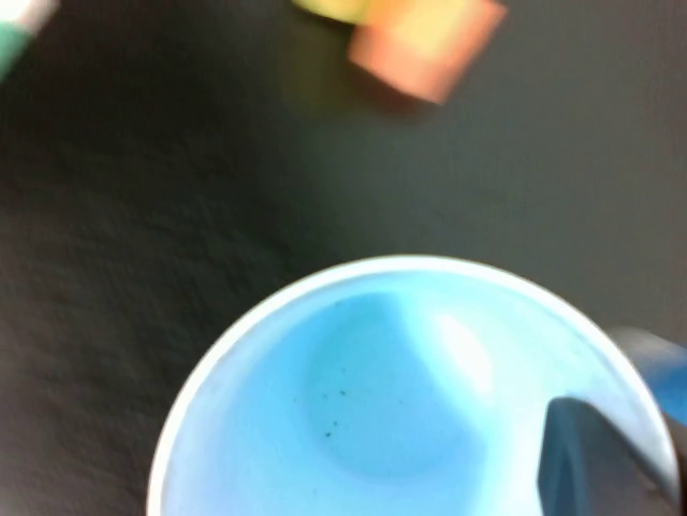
Checking: how far is the spot at pixel (111,38) from the spot at pixel (265,288)? In mm, please. Digits only.

151

Estimate how far the spot at pixel (663,195) lies from the spot at pixel (121,287) in the physical scene. In mm, please. Digits only.

288

The spot at pixel (673,81) is how far from the camera? In mm, please. Digits only.

361

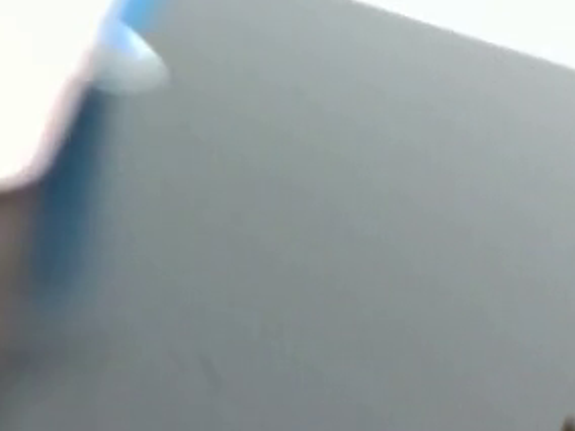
Checking: how far is the spot at pixel (373,25) from the spot at pixel (124,379)? In mm, please. Digits only.

307

Estimate how far the spot at pixel (94,383) lies from the spot at pixel (84,7) in the physical scene. In mm, please. Digits only.

111

The spot at pixel (341,132) is how far from the camera? In mm, please. Digits only.

491

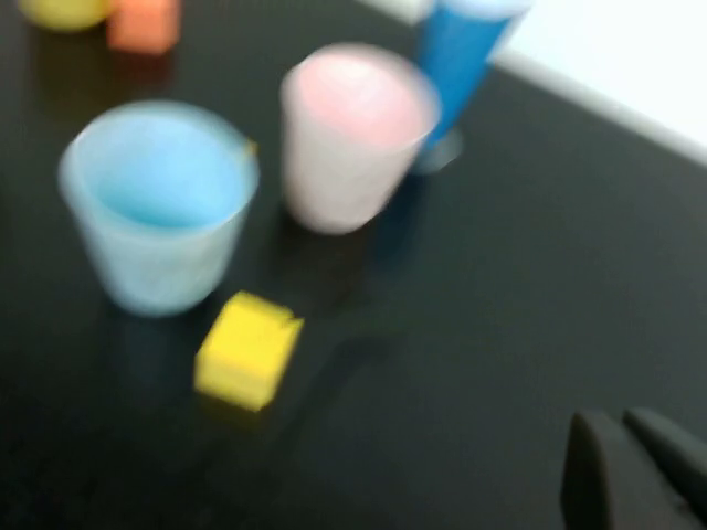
Checking: how far is the spot at pixel (196,170) from the blue cup at pixel (161,204)? In mm, please. Digits only.

32

Estimate how far the spot at pixel (213,449) lies from the spot at pixel (455,328) in the physical scene. In mm, please. Digits only.

162

The blue cup at pixel (161,204) is how far from the camera? In mm, please. Digits only.

367

